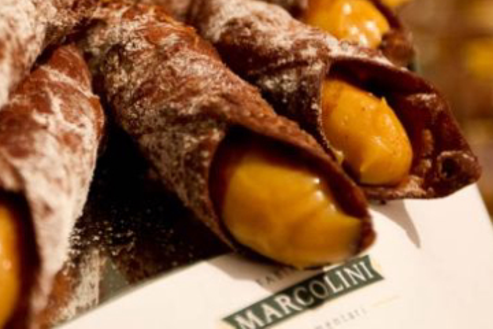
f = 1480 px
1. How much distance lies between the dulce de leche filling near (281,206) and the rolled pastry tube near (336,92), point to point?
0.049 meters.
2. Report the depth value at the dulce de leche filling near (281,206).
0.372 meters.
3. Which is farther from the spot the photo was taken from, the surface at (355,213) or the surface at (244,32)?
The surface at (244,32).
4. Compute the depth of the rolled pastry tube near (336,92) in camera coordinates.
0.408 meters.
5. How far back from the lens is the surface at (251,118)?
0.377 meters.
6. Find the distance between the surface at (152,135) and the camera.
0.397 meters.
